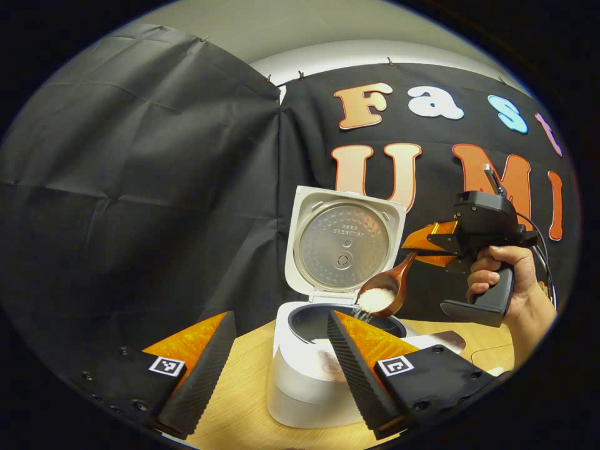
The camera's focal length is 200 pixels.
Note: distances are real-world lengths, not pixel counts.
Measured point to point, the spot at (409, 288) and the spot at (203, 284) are 28.5 inches apart.
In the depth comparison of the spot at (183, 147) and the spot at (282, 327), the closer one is the spot at (282, 327).
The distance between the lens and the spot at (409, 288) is 23.4 inches.
